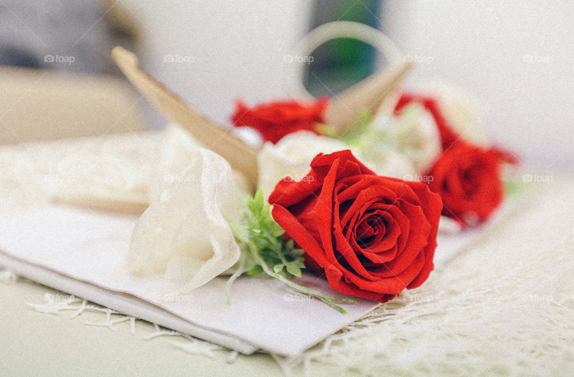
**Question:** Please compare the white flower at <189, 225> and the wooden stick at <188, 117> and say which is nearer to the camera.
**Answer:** The white flower.

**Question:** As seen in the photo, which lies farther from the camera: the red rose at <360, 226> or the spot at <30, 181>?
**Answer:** The spot at <30, 181>.

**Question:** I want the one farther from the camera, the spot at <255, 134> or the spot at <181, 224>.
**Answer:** The spot at <255, 134>.

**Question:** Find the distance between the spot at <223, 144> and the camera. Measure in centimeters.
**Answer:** About 23.0 cm.

